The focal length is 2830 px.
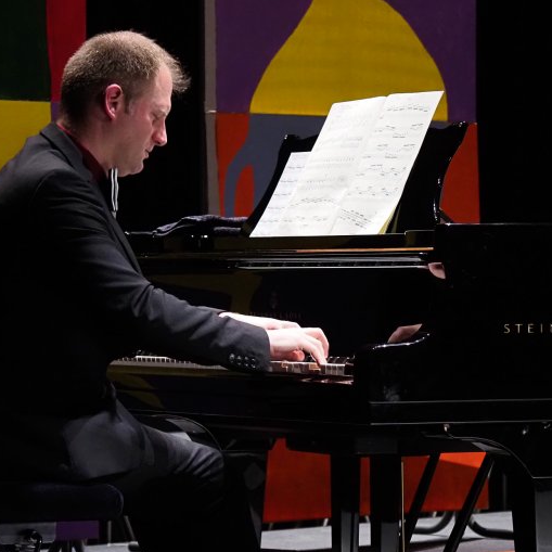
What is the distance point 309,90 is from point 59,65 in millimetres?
1137

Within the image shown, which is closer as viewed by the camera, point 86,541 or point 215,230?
point 215,230

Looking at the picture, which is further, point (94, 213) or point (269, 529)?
point (269, 529)

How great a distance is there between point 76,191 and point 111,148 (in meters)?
0.36

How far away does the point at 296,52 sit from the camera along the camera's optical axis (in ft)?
31.4

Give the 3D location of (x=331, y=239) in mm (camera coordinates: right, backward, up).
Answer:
(121, -6211, 81)

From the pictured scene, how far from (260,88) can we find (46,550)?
1.74m

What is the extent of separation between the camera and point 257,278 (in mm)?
6504

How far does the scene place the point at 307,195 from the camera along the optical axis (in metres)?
6.61

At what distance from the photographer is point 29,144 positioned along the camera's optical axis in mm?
5411

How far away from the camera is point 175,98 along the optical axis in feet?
29.9

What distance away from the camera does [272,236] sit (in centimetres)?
645

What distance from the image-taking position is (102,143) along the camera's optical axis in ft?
18.1

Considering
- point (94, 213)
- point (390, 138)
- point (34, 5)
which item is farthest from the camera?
point (34, 5)

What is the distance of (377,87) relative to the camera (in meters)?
9.86

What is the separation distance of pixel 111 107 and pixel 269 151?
158 inches

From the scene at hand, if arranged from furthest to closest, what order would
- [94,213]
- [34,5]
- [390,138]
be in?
[34,5]
[390,138]
[94,213]

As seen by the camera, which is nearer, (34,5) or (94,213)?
(94,213)

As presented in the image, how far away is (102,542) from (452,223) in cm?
362

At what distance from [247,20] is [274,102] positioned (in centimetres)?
30

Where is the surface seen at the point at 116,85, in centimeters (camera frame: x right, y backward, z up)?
(-31, -549, 37)

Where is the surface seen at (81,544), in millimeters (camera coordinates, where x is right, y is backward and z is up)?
(-555, -8098, -769)

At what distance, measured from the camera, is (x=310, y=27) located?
9.63 metres
